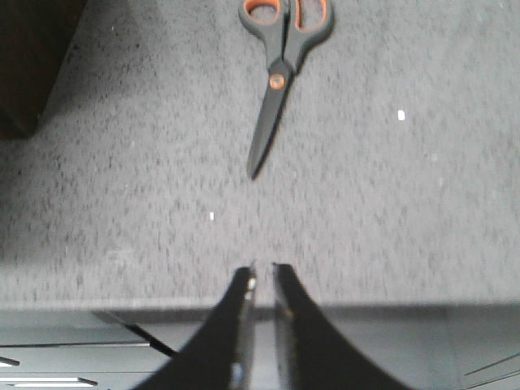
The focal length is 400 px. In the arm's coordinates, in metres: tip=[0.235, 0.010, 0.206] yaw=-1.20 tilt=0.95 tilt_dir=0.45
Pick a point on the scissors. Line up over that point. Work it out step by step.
Scissors: at (280, 74)
Spot straight below the gripper: (289, 360)
Gap right in the picture ≈ 0.007 m (as if seen from straight overhead; perspective puts the point's pixel left of the landing spot)
Gap up in the picture ≈ 0.195 m
Picture right, in the arm's axes = (cos(yaw), sin(yaw)) = (cos(-1.20), sin(-1.20)) = (0.362, -0.932)
Picture up, in the arm's axes = (-sin(yaw), cos(yaw)) = (0.932, 0.362)
Move = gap right × picture right + gap up × picture up = 0.007 × (0.362, -0.932) + 0.195 × (0.932, 0.362) = (0.184, 0.064) m
Goal = tip + move = (0.235, 0.010) + (0.184, 0.064) = (0.419, 0.074) m
Length of the move = √(0.184² + 0.064²) = 0.195 m
Lined up already (within 0.02 m)? 0.195 ≥ 0.02, so no
